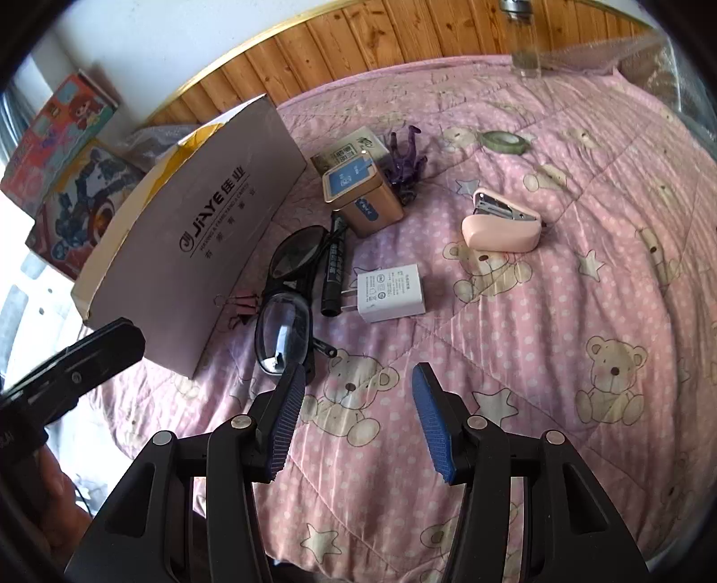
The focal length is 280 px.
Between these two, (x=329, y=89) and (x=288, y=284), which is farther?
(x=329, y=89)

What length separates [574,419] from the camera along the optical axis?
10.8 cm

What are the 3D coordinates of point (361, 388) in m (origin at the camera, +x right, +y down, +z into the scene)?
(0.004, 0.058, 0.168)

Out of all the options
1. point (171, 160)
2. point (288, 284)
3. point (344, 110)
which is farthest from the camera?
point (344, 110)

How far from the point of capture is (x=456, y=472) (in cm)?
6.1

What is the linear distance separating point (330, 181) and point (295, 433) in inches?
7.69

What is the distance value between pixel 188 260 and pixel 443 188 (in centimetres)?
24.4

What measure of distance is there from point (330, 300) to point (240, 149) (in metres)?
0.193

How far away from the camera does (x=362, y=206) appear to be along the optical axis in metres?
0.212

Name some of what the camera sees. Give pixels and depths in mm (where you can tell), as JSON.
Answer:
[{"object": "glasses", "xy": [287, 305]}, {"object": "bed", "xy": [560, 314], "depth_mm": 141}]

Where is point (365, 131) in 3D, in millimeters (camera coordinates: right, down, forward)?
(11, -181, 263)

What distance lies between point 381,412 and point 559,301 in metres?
0.135

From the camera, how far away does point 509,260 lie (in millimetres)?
175

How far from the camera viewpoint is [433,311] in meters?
0.178

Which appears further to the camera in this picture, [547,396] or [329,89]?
[329,89]

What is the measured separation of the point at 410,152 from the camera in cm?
25.6

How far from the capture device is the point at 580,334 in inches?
5.09

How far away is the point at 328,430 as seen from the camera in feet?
0.525
